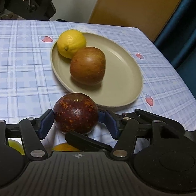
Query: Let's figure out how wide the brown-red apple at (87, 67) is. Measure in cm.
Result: 5.5
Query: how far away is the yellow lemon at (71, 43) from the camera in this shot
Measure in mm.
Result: 235
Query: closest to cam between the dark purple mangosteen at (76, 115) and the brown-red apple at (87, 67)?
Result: dark purple mangosteen
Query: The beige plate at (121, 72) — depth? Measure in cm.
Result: 29.3
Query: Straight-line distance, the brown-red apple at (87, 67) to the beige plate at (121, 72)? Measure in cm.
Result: 11.9
